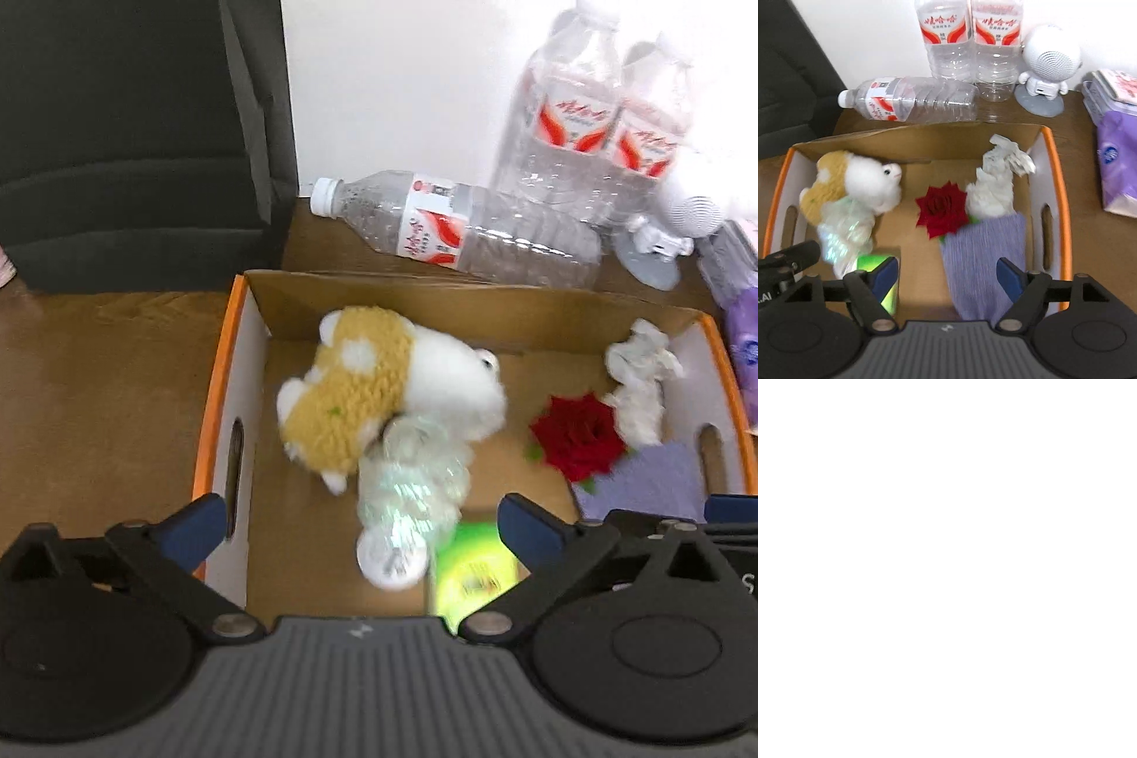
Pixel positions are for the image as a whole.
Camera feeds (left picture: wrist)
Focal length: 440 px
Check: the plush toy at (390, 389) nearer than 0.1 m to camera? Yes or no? No.
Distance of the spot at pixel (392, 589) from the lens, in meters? Approximately 0.233 m.
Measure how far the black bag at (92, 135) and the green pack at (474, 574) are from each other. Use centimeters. Approximately 34.4 cm.
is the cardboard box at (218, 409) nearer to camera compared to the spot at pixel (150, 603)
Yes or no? No.
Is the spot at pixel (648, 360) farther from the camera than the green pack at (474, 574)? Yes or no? Yes.
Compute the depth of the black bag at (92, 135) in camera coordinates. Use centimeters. Approximately 19.1 cm.
